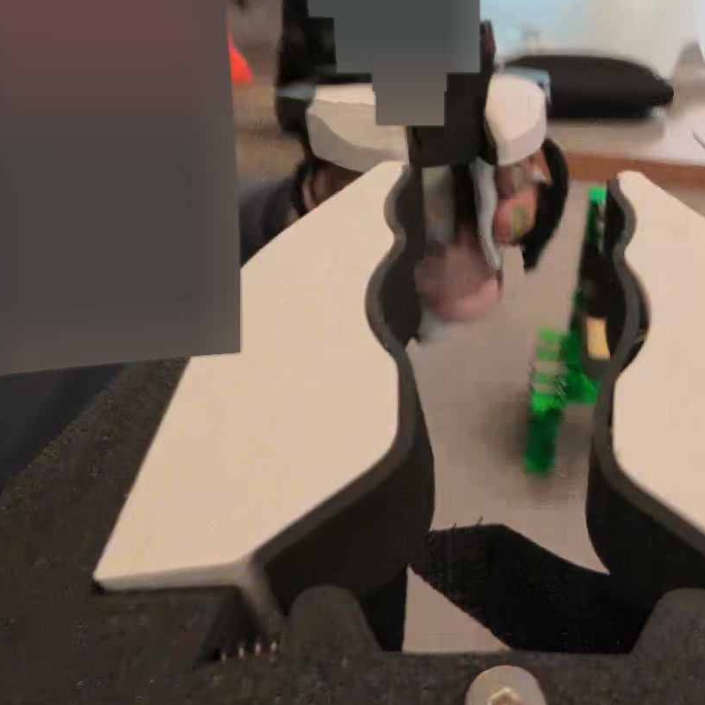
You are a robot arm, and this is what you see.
Input: Please report the distance between the lens and pixel x=621, y=674.
(A) 0.053 metres (B) 0.175 metres (C) 0.029 metres (D) 0.096 metres
Output: A
Input: How far from the camera would you say pixel x=686, y=509 is?
(A) 0.103 metres (B) 0.065 metres
Output: B
Input: How far from the camera would you say pixel x=464, y=514 is?
(A) 0.376 metres (B) 0.268 metres
Output: A
Input: Depth check: which is nearer the camera, pixel x=456, y=251 or pixel x=438, y=506?
(A) pixel x=456, y=251 (B) pixel x=438, y=506
Output: A
